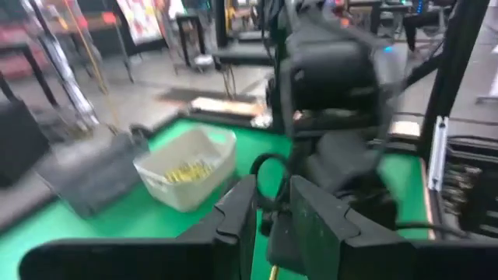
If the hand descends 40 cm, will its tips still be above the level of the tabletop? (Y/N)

N

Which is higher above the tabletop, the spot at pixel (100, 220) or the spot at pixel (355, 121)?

the spot at pixel (355, 121)

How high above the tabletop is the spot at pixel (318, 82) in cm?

about 29.5 cm

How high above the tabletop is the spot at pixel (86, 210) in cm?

about 1.6 cm

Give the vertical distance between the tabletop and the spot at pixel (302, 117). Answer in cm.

about 26.7 cm

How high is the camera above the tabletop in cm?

about 36.7 cm

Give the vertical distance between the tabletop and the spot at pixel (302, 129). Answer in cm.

about 26.3 cm

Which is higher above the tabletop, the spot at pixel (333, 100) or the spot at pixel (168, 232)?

the spot at pixel (333, 100)

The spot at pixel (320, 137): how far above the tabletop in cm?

about 25.7 cm

